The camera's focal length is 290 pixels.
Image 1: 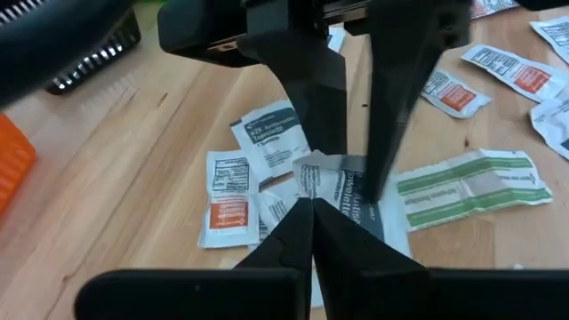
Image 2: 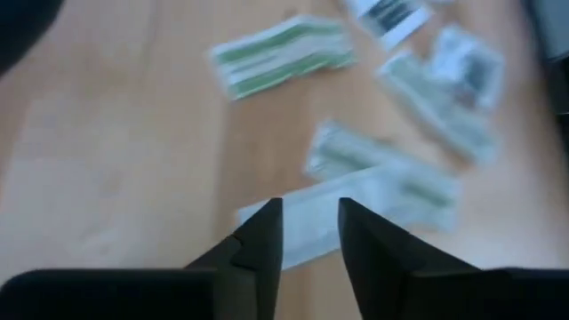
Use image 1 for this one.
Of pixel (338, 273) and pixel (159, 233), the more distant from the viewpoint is pixel (159, 233).
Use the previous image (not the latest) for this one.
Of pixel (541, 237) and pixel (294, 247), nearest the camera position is pixel (294, 247).
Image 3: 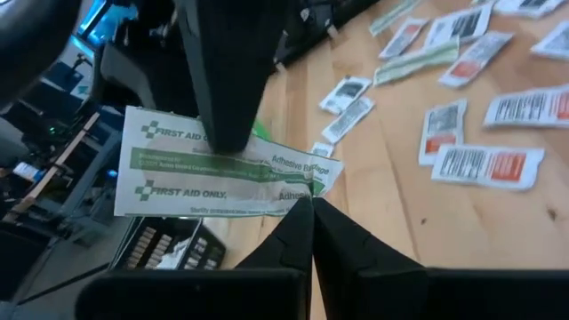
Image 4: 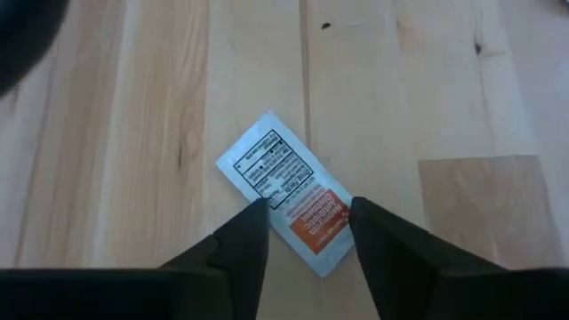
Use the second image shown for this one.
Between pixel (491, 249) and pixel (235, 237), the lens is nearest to pixel (235, 237).
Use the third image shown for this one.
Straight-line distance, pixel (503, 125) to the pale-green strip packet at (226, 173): 20.3 centimetres.
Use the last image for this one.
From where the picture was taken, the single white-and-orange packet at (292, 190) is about 10.2 centimetres away.
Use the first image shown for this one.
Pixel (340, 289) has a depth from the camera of 6.9 centimetres.
